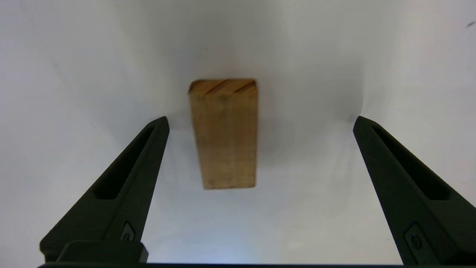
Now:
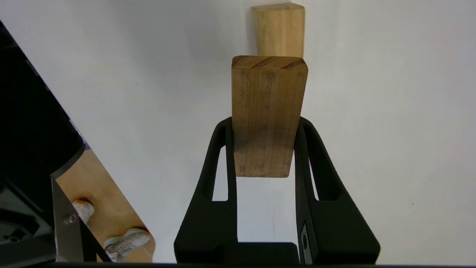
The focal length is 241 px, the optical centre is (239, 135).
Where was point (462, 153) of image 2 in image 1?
out of view
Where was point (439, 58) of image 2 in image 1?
out of view
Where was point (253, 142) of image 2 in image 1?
moved
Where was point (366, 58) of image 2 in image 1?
out of view
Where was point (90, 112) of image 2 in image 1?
out of view
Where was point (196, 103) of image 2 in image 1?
out of view
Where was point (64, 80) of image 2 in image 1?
out of view
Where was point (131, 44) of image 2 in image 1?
out of view
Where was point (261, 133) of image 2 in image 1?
moved
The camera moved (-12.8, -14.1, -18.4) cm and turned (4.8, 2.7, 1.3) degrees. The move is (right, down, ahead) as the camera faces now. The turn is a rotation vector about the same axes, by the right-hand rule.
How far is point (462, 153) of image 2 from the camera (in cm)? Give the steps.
In image 1: out of view, so can't triangulate
Estimated depth ≈ 30.0 cm
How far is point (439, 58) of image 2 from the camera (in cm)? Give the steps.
In image 1: out of view, so can't triangulate
Estimated depth ≈ 23.4 cm
